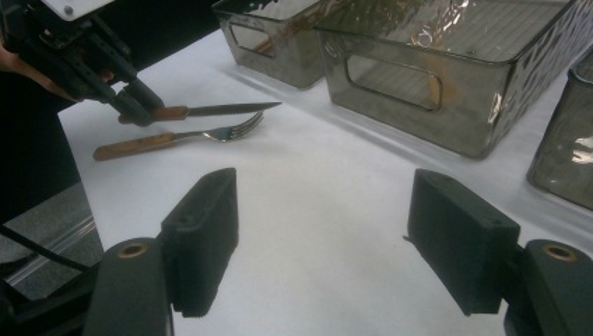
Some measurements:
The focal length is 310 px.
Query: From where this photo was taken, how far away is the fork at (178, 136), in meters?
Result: 0.317 m
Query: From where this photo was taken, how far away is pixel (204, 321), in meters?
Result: 0.185 m
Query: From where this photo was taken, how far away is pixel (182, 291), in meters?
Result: 0.069 m
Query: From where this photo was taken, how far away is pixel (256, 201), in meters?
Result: 0.241 m
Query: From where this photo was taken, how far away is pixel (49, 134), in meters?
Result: 1.067 m
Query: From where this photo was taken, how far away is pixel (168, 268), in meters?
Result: 0.067 m
